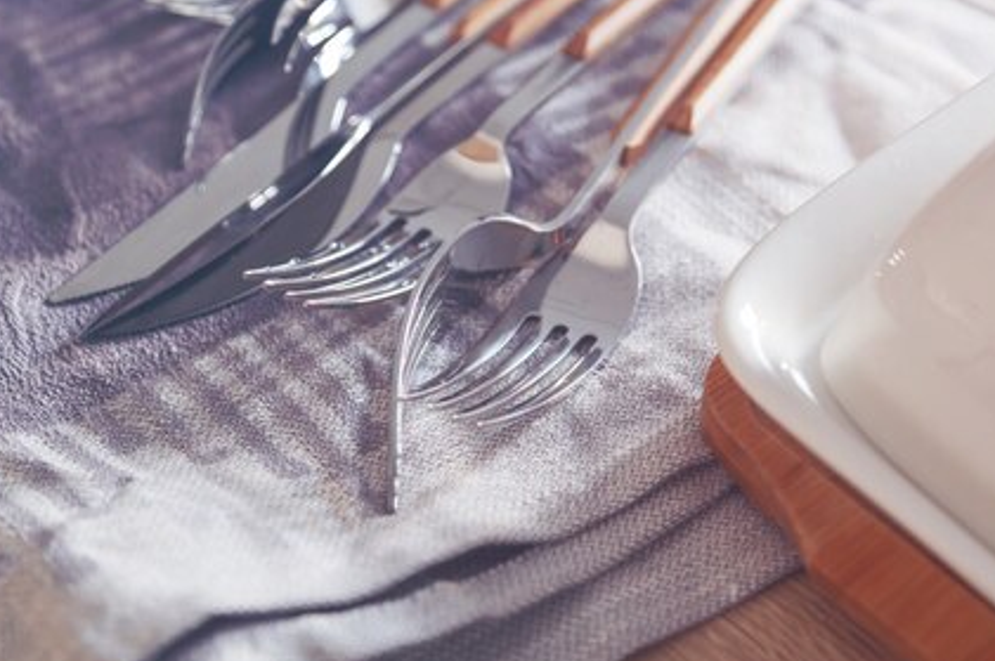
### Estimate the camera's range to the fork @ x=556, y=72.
58.6 cm

